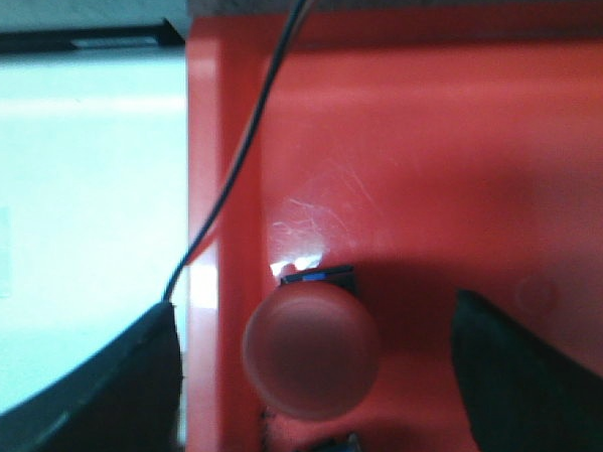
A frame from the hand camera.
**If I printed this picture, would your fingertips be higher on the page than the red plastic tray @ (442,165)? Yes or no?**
No

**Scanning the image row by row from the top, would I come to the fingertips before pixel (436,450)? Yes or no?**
Yes

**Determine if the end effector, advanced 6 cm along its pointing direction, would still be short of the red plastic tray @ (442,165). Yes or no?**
Yes

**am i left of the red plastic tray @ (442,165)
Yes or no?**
Yes

